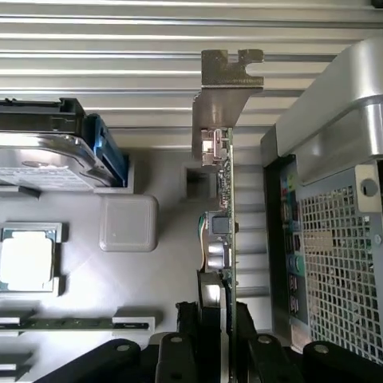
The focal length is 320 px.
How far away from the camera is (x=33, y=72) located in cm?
31.7

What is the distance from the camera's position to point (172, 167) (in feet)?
1.006

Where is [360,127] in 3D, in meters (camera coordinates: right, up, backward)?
(0.087, 0.033, -0.163)

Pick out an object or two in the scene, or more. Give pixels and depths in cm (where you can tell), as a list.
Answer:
- metal bracket (226, 87)
- case (340, 240): 19.3 cm
- gpu (226, 207)
- grey tray (156, 280): 28.8 cm

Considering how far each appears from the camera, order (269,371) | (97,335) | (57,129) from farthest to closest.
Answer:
(97,335) → (57,129) → (269,371)

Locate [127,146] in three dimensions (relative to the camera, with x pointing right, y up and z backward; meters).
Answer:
(-0.063, 0.045, -0.311)

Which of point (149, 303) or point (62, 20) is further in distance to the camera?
point (62, 20)

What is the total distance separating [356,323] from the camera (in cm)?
17.9

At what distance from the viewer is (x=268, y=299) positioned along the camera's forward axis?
29.5 cm

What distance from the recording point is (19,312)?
0.268m

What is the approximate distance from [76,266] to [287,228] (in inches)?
7.68

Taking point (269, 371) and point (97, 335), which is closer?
point (269, 371)

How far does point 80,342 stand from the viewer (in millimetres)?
275

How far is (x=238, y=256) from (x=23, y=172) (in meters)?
0.199

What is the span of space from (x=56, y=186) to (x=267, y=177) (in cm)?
19.0

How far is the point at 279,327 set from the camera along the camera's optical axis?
27.7 cm

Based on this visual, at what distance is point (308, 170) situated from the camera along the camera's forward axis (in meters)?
0.237

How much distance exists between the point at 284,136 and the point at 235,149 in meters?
0.075
